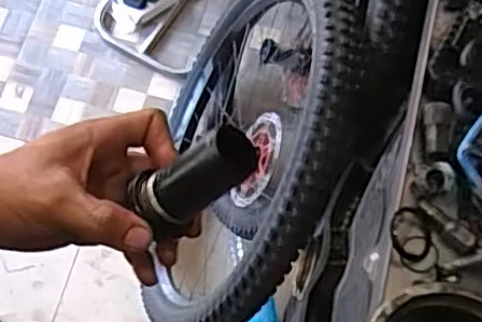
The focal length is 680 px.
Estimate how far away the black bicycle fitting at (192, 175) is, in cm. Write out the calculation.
Edges: (144, 219), (247, 135)
Real size ≈ 7.4 cm
Size in pixels = √((247 − 144)² + (219 − 135)²) = 133 px
Depth = focal length × real size ÷ size in pixels = 680 × 7.4 ÷ 133 = 37.8 cm
